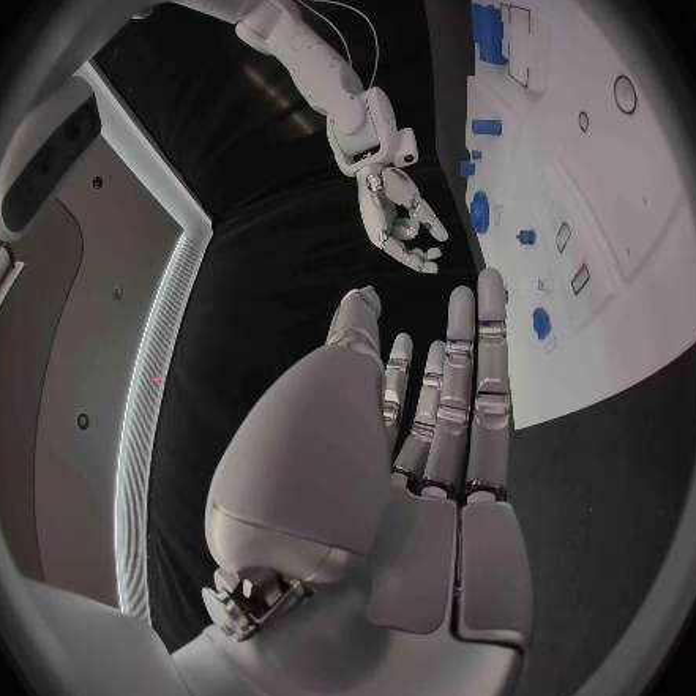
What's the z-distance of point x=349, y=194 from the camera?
956 millimetres

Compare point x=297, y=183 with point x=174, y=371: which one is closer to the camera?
point x=174, y=371

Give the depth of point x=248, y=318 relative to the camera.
871 millimetres

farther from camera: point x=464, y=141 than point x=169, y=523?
no

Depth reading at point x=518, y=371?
214 millimetres

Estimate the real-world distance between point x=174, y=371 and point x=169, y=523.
618 millimetres

